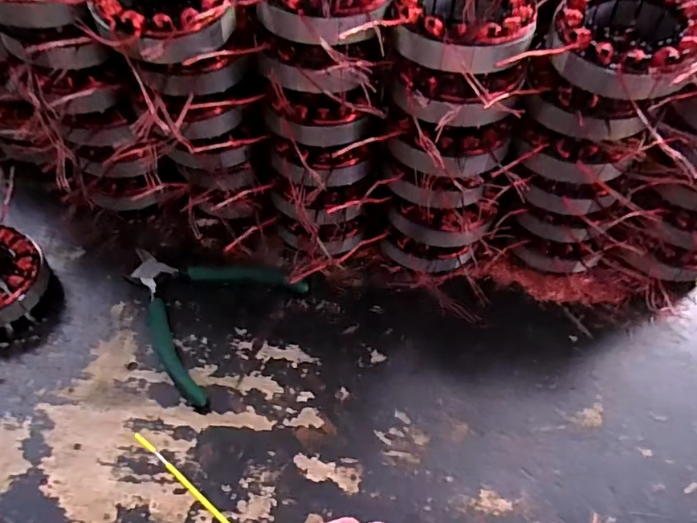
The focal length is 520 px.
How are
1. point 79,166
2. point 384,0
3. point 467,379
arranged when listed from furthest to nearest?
point 79,166, point 467,379, point 384,0

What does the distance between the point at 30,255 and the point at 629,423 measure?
0.464m

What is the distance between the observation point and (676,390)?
0.382 meters

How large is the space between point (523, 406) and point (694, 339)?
156 mm

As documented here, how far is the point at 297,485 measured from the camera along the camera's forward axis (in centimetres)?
32.2

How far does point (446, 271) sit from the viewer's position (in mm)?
441

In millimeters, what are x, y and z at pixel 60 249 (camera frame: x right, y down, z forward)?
(-249, -8, 444)

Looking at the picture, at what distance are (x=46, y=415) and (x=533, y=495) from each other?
337 mm

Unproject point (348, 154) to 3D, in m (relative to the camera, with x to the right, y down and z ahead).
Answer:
(-0.001, -0.075, 0.391)

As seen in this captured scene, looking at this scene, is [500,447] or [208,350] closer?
[500,447]

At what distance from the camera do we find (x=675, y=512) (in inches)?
12.77

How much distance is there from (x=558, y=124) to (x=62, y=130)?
0.347m

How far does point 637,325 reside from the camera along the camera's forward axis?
414 mm

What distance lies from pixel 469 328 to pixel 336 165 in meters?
0.163

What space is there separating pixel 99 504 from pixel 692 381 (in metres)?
0.430

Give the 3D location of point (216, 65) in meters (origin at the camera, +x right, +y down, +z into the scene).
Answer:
(-0.088, -0.127, 0.359)

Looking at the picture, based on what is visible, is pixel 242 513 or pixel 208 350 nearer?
pixel 242 513

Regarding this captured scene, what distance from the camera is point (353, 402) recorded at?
363 mm

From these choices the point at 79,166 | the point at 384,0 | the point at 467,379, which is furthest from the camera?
the point at 79,166

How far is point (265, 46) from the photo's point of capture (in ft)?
1.171

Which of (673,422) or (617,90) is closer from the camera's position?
(617,90)

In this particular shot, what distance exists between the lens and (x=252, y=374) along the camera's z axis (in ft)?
1.229

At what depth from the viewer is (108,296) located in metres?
0.413
